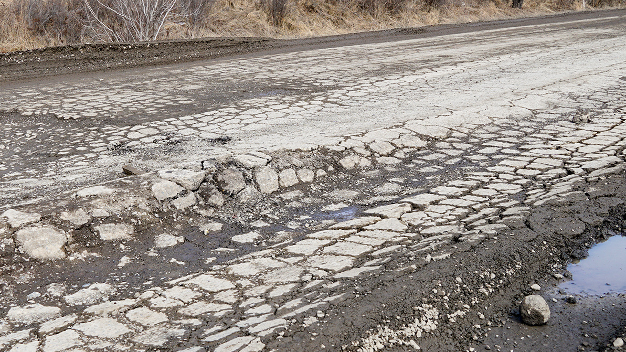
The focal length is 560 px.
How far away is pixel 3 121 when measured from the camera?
5709 mm

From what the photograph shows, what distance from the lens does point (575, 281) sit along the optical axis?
10.8ft

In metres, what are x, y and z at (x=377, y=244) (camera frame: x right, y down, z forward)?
(0.39, 0.42, 3.55)

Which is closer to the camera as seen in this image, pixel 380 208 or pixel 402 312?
pixel 402 312

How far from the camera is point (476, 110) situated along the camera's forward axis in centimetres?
659

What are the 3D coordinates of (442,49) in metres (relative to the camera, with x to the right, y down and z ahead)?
(2.57, -2.55, 11.29)

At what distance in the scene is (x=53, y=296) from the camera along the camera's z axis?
292 centimetres

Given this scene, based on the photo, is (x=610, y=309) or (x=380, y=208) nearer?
(x=610, y=309)

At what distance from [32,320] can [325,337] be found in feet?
4.72

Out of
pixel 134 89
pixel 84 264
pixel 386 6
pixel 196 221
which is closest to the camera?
pixel 84 264

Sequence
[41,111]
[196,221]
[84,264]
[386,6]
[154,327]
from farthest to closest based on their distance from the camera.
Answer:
1. [386,6]
2. [41,111]
3. [196,221]
4. [84,264]
5. [154,327]

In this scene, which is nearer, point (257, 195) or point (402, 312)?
point (402, 312)

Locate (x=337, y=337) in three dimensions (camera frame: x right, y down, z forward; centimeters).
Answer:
(11, 72, 258)

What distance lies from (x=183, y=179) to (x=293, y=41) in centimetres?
915

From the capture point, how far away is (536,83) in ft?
26.6

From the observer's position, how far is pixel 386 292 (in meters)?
2.96

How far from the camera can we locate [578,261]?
3.53 meters

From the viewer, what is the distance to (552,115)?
6.57 m

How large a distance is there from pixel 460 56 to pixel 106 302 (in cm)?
886

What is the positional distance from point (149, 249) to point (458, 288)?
1843 millimetres

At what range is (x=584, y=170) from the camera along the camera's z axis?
4.87 meters

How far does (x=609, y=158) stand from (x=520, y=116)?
141 centimetres

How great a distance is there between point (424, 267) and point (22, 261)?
232 cm
